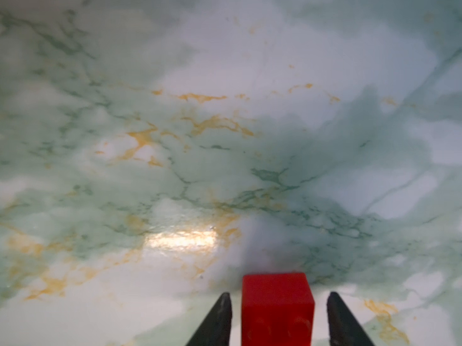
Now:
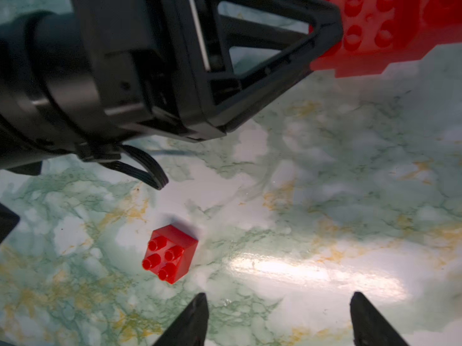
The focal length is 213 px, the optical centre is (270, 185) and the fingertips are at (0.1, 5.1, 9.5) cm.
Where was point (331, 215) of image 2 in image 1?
[23, 228]
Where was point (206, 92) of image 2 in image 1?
out of view
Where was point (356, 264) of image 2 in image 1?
[89, 291]
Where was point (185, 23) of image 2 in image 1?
out of view
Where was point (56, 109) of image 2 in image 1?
out of view
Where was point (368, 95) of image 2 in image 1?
[15, 7]
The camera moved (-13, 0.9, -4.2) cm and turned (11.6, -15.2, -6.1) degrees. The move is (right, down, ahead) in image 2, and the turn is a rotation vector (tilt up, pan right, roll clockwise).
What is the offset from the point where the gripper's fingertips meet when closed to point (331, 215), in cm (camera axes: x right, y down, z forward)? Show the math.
Same point in image 1: (23, 228)
Lens distortion: small
With the camera's turn undone = (23, 228) rotated by (-11.6, 15.2, 6.1) degrees = (115, 241)
Parallax in x = 115 - 331 = -216 px
Pixels from centre = 115 - 270 = -155 px
Depth = (focal length × move right - pixels from centre × move ahead) / parallax = (213 × (-13) - (-155) × (-4.2)) / (-216) = (-2769 - 651) / (-216) = -3420 / (-216) = 15.8 cm
Right of the camera = (x - centre x) × depth / focal length = (331 - 270) × 15.8 / 213 = 4.5 cm
Down from the camera = (y - centre y) × depth / focal length = (215 - 185) × 15.8 / 213 = 2.2 cm
From the fingertips = (right, down, depth) - fingertips = (4.5, 2.2, 15.8) - (0.1, 5.1, 9.5) = (4.4, -2.9, 6.3) cm
Between the fingers? no
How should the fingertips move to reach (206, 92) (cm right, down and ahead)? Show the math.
Same point in image 1: out of view, so can't triangulate
Depth ≈ 8.8 cm
Right of the camera ≈ -2.7 cm
Down from the camera ≈ -3.6 cm
From the fingertips = (right, down, depth) - fingertips = (-2.7, -3.6, 8.8) - (0.1, 5.1, 9.5) = (-2.8, -8.7, -0.7) cm
Between the fingers? no
